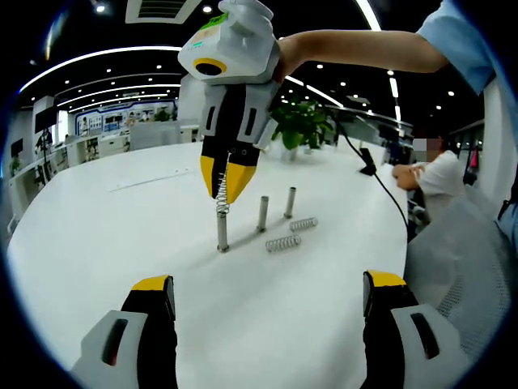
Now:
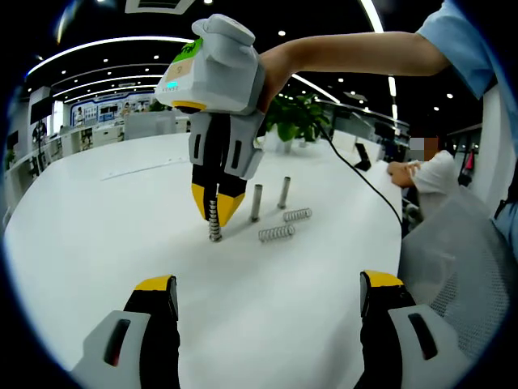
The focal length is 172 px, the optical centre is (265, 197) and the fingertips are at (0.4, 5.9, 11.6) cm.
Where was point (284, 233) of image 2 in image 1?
[290, 243]
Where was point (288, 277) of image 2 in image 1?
[294, 286]
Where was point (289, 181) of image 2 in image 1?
[294, 191]
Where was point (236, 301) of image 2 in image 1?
[243, 310]
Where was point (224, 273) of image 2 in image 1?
[231, 283]
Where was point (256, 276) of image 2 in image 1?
[263, 285]
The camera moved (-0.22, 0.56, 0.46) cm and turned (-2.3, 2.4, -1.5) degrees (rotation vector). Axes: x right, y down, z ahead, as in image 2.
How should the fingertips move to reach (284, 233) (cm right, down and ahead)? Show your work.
In image 1: (290, 243)
Lens distortion: small
Without the rotation = (290, 243) rotated by (2.3, -2.4, 1.5) degrees = (281, 236)
Disparity in x = 281 - 284 = -3 px, too small to triangulate
Estimated depth ≈ 24.5 cm
Right of the camera = (x - centre x) · depth / focal length = (284 - 265) · 24.5 / 172 = 2.7 cm
Down from the camera = (y - centre y) · depth / focal length = (233 - 197) · 24.5 / 172 = 5.1 cm
Offset = (right, down, depth) - fingertips = (2.7, 5.1, 24.5) - (0.4, 5.9, 11.6) = (2.3, -0.8, 12.9) cm
Between the fingers? no
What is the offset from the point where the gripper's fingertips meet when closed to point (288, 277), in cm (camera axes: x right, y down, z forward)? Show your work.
In image 1: (294, 286)
Lens distortion: too large to triangulate
Estimated depth ≈ 18.1 cm
Right of the camera ≈ 2.6 cm
Down from the camera ≈ 9.2 cm
Offset = (right, down, depth) - fingertips = (2.6, 9.2, 18.1) - (0.4, 5.9, 11.6) = (2.2, 3.3, 6.5) cm
Between the fingers? no
